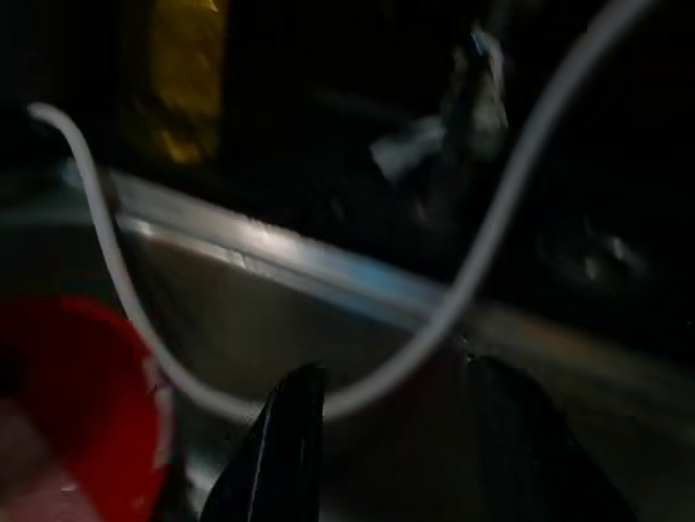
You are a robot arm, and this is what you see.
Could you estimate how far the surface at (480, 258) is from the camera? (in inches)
12.1

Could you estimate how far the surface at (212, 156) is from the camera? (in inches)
16.2

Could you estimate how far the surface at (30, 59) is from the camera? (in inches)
15.9

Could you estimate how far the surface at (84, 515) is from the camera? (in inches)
13.4

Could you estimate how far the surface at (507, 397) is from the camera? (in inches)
3.6

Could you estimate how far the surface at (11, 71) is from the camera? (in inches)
15.8

